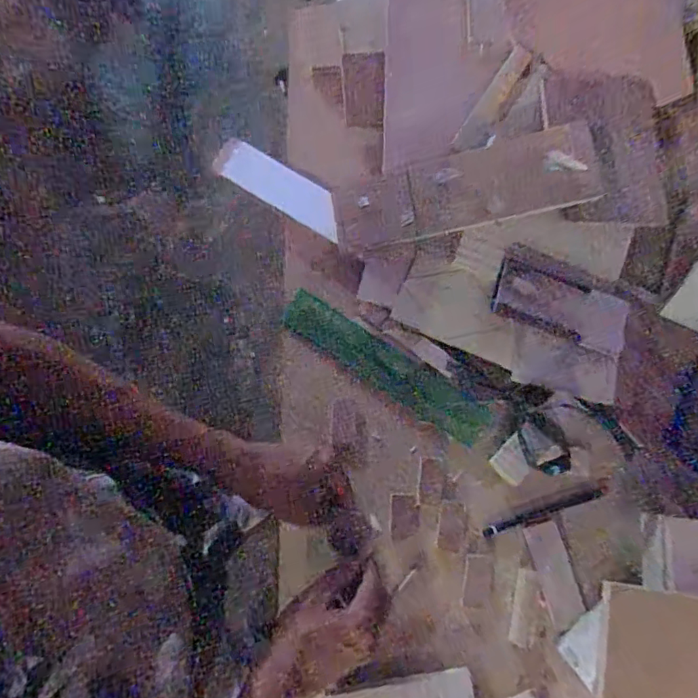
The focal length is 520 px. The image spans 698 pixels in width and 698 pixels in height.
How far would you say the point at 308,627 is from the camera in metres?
0.411

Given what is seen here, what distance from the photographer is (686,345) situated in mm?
556

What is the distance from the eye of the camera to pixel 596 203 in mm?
520

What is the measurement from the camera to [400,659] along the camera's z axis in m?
0.489

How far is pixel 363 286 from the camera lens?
0.561 m

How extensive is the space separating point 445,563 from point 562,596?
0.117 metres

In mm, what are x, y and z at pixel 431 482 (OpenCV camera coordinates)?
(85, 137, 535)

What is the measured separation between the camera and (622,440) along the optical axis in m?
0.527

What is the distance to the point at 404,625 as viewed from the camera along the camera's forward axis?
49.6cm

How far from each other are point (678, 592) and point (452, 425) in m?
0.257

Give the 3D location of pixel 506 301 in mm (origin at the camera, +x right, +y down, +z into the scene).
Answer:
(166, -50, 545)

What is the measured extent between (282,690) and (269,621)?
0.156ft

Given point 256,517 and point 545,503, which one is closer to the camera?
point 256,517

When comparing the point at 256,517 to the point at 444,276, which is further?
the point at 444,276

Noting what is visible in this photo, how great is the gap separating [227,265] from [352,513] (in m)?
0.262

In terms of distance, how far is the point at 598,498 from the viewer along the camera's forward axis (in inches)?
20.41

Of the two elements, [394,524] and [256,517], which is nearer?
[256,517]

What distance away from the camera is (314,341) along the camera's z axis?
55.4 centimetres

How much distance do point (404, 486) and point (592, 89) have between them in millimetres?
451

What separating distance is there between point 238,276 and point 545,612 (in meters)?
0.439

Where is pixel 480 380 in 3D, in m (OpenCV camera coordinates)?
(0.140, 0.033, 0.551)
